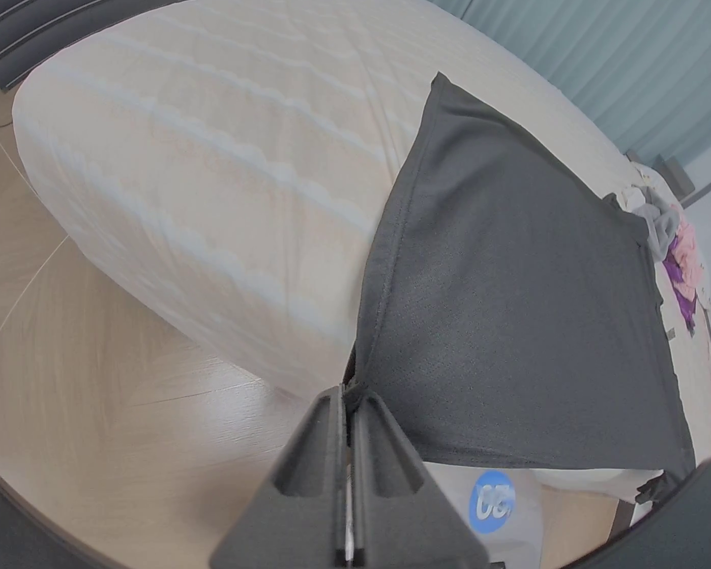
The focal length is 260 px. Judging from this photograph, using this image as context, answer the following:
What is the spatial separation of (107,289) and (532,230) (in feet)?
2.474

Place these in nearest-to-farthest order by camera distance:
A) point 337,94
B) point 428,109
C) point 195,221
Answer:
point 195,221
point 337,94
point 428,109

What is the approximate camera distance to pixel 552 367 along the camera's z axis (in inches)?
6.86

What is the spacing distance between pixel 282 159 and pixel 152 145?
0.103 meters

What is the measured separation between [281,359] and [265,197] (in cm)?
13.7

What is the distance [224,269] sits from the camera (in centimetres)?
15.6

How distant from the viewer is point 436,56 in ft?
1.259

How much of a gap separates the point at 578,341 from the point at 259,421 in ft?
1.758

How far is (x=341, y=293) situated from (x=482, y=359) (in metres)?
0.100

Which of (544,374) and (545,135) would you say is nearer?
(544,374)

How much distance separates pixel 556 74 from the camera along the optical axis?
956 mm

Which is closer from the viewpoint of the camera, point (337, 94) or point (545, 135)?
point (337, 94)

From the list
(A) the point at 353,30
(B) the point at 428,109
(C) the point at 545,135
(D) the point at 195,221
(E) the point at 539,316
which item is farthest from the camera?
(C) the point at 545,135

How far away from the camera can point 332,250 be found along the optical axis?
0.565 feet

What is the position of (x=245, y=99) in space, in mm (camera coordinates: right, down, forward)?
(-97, -162, 189)

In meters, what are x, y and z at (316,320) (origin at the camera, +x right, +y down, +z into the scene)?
(-0.024, 0.023, 0.164)

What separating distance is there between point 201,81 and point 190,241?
0.551 ft

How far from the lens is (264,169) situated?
17.2 cm

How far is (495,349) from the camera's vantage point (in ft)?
0.533

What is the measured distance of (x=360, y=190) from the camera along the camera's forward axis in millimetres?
193

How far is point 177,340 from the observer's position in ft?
1.565

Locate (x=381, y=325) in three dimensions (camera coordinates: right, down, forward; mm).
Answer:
(14, 23, 146)

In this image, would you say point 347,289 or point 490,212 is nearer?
point 347,289
